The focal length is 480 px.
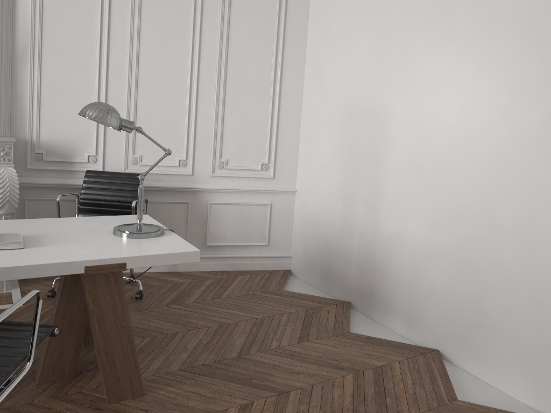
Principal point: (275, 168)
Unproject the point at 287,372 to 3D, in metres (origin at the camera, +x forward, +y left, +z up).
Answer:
(2.69, -0.07, -1.16)

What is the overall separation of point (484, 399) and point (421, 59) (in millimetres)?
2132

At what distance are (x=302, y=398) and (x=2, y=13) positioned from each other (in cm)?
351

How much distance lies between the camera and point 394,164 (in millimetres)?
3479

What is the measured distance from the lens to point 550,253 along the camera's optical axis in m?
2.52

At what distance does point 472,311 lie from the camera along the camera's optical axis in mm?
2909

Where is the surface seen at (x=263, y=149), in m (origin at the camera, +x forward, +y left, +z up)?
(4.44, 0.11, 0.17)

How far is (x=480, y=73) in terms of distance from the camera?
289 cm

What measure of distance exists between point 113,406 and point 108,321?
418 millimetres

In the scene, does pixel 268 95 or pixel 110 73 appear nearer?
pixel 110 73

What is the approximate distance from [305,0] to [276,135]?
1275 mm

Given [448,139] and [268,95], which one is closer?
[448,139]

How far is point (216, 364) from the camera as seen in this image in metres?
2.73

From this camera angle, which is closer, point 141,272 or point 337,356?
point 337,356

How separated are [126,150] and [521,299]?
10.3 ft

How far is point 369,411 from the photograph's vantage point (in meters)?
2.39

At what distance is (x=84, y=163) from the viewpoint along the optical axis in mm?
4030

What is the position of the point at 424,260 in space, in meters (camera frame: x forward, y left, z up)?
(3.23, -1.01, -0.63)

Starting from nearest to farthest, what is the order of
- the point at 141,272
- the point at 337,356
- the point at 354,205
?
the point at 337,356, the point at 354,205, the point at 141,272

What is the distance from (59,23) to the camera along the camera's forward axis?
12.7ft

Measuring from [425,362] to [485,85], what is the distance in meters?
1.73

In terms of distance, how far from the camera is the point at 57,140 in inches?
156

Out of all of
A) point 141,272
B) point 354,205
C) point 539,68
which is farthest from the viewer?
point 141,272
